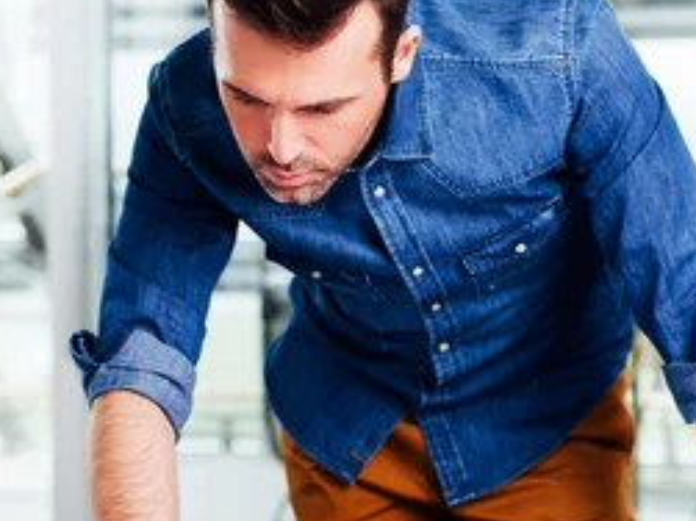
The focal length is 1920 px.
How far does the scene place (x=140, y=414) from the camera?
67.9 inches

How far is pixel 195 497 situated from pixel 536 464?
183 centimetres

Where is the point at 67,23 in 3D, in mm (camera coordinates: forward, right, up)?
(3590, -518, 438)

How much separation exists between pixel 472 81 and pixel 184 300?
337 millimetres

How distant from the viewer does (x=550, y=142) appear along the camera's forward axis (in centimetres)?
177

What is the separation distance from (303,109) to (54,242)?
84.3 inches

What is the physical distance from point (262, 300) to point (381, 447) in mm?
1729

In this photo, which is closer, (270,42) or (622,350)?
(270,42)

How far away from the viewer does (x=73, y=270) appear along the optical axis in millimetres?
3587

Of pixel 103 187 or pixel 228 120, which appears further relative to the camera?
pixel 103 187

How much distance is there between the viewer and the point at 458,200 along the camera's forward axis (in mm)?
1802

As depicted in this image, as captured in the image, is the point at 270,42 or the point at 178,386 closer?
the point at 270,42

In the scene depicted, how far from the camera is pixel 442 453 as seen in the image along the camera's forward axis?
6.39 feet

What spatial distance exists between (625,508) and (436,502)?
0.20m

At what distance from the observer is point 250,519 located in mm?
3674

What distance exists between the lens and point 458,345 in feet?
6.24

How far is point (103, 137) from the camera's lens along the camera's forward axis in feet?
11.9

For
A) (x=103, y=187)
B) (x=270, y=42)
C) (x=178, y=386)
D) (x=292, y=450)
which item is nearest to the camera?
(x=270, y=42)

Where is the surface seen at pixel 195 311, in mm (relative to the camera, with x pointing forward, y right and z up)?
(1794, -142, -48)

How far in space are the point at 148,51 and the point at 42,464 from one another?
824 mm

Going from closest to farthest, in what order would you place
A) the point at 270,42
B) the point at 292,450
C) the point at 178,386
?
the point at 270,42 < the point at 178,386 < the point at 292,450

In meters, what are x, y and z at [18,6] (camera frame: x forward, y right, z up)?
(3.71, -0.63, 0.48)

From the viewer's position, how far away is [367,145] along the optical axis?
1768 millimetres
